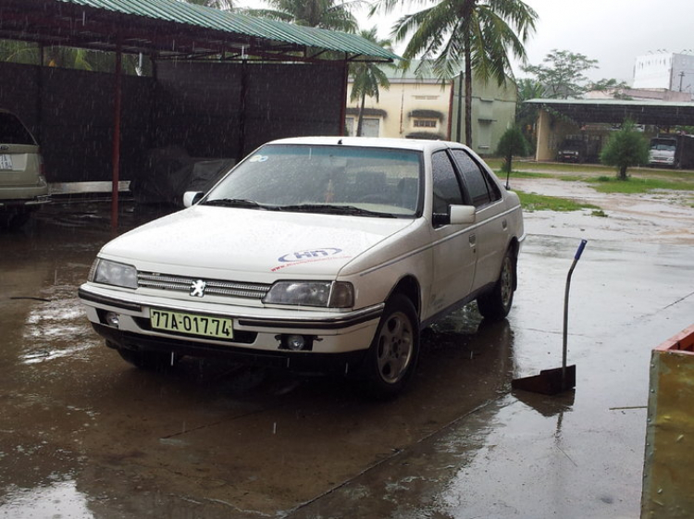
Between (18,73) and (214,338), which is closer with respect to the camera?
(214,338)

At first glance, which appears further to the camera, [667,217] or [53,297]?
[667,217]

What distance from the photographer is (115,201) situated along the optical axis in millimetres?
12703

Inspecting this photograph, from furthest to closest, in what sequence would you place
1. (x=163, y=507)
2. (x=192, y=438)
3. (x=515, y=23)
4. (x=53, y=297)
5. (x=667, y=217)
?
(x=515, y=23) → (x=667, y=217) → (x=53, y=297) → (x=192, y=438) → (x=163, y=507)

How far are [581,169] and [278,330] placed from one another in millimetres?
45156

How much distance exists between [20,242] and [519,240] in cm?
670

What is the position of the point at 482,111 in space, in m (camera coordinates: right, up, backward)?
(9.21, 10.05, -59.16)

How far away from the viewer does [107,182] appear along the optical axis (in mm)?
18734

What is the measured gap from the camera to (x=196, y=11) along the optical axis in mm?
13094

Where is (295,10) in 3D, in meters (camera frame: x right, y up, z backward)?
(-2.23, 10.82, -37.88)

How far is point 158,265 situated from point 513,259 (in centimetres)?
383

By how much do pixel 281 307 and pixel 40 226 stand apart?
31.1ft

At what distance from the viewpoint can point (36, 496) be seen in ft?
12.3

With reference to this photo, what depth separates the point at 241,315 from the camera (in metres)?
4.58

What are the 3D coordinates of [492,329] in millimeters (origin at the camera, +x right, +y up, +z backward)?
(1230, -594, -7355)

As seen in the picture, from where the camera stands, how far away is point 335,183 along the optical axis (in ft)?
19.5

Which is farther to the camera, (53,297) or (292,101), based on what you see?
(292,101)

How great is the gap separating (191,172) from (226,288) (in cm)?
1138

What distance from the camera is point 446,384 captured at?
573 cm

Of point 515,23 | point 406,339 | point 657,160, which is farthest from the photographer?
point 657,160

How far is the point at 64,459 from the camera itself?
4.18 metres

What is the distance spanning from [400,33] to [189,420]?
93.9 ft

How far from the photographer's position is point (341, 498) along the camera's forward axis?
3852mm
